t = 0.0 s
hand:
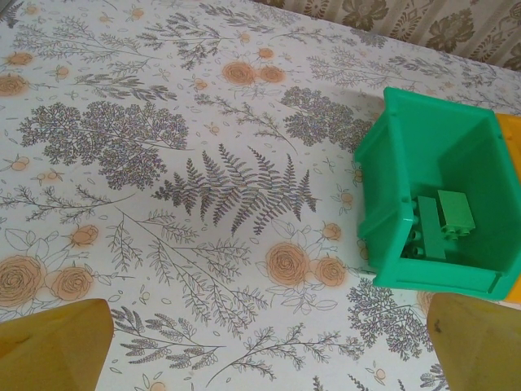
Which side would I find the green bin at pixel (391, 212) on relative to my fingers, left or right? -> right
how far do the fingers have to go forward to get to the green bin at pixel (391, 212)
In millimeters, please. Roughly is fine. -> 154
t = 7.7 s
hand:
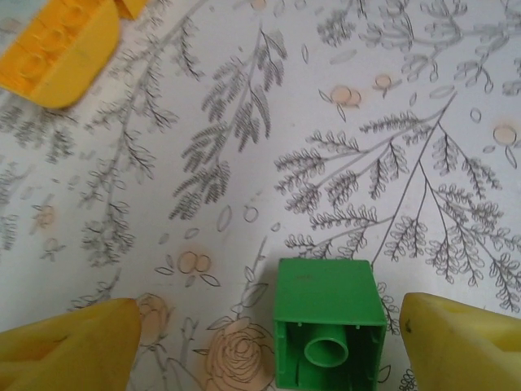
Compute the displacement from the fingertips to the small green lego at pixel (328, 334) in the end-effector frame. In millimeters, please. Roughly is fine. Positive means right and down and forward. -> (+17, +5, -4)
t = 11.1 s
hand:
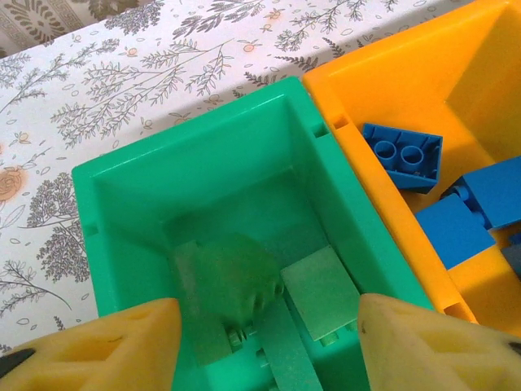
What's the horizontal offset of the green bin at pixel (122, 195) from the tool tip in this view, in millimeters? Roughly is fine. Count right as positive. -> -76
